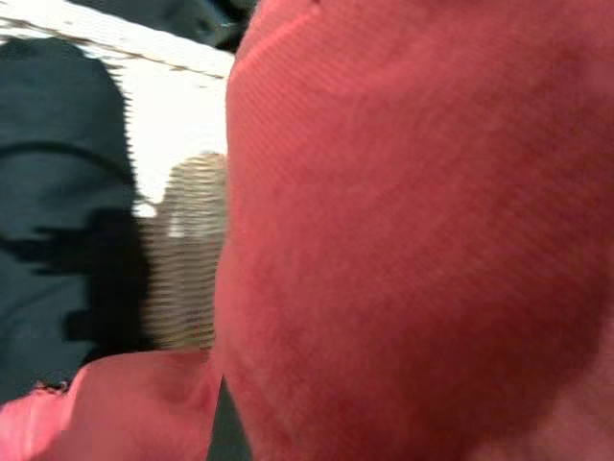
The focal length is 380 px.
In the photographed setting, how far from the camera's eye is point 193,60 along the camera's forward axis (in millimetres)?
225

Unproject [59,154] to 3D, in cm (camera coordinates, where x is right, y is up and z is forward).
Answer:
(-12.1, 3.7, 18.3)

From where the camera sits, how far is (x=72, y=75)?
0.197 meters

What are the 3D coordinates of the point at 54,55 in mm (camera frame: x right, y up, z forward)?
(-129, 90, 191)

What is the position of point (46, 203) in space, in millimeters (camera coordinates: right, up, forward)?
(-124, 12, 178)

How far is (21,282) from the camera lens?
173 mm

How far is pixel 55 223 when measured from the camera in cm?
18.0

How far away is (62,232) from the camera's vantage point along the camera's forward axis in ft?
0.596

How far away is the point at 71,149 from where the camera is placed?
0.188 meters

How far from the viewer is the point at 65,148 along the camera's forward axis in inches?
7.32

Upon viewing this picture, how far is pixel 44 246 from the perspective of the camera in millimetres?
178

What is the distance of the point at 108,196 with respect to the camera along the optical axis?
197 mm
